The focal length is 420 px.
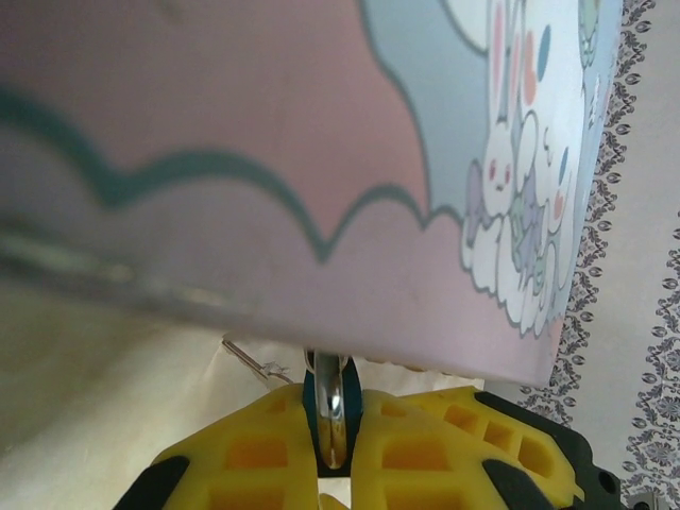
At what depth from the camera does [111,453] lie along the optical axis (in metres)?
0.099

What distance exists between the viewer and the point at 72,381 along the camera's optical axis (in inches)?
3.48

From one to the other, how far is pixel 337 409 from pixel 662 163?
0.589 metres

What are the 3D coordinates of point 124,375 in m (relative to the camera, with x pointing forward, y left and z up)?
(0.099, 0.049, -0.028)

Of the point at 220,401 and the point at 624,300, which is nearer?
the point at 220,401

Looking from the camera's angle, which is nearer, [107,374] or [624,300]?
[107,374]

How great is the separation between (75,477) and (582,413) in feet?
2.035

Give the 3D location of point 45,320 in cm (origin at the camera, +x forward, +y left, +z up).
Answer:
(8.2, 5.7, -1.2)

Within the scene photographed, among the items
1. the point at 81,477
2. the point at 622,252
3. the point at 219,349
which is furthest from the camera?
the point at 622,252

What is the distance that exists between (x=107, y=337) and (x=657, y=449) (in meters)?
0.650

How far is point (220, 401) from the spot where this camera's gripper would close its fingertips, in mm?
50

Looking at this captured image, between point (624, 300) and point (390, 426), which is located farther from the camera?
point (624, 300)

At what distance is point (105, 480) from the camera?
0.099 meters

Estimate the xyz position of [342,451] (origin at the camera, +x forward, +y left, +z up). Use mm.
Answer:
(76, -2, -35)

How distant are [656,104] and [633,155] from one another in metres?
0.061

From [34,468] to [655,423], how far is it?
644 millimetres

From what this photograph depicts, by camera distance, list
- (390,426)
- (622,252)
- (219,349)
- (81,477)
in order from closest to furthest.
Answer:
(390,426)
(81,477)
(219,349)
(622,252)

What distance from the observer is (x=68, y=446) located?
0.295 ft

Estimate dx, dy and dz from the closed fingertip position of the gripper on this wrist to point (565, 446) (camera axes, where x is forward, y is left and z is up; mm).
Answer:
(37, -73, -25)

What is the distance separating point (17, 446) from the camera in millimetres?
81

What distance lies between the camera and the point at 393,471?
0.060 metres

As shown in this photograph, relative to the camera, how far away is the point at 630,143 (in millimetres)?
507

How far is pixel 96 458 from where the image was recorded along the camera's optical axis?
0.096 meters

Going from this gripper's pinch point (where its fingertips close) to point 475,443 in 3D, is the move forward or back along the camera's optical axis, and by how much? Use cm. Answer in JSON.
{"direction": "back", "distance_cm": 2.6}

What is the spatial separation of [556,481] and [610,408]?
52.1cm

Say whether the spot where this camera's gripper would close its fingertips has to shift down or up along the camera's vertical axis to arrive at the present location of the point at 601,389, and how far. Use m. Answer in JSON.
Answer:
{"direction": "down", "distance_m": 0.135}

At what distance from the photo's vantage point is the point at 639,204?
50.5cm
